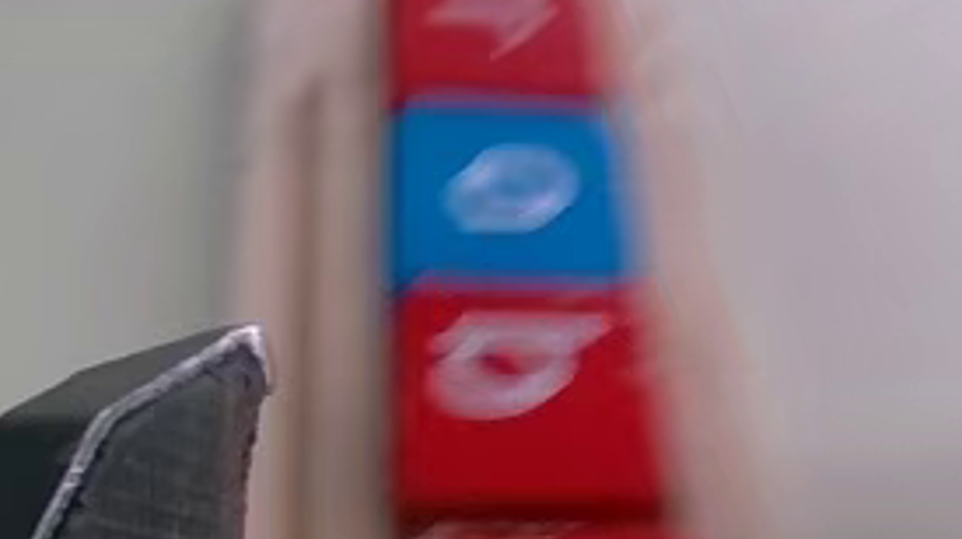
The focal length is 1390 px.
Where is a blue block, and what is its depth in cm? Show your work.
Pixel: (505, 194)
Endpoints: (394, 198), (617, 190)
Apparent size = √((617 - 394)² + (198 - 190)²) = 223 px
Physical size ≈ 3.1 cm
Distance = focal length · physical size / apparent size = 1390 · 3.1 / 223 = 19.3 cm
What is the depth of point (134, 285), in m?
0.180
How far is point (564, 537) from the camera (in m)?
0.158
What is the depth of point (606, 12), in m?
0.226
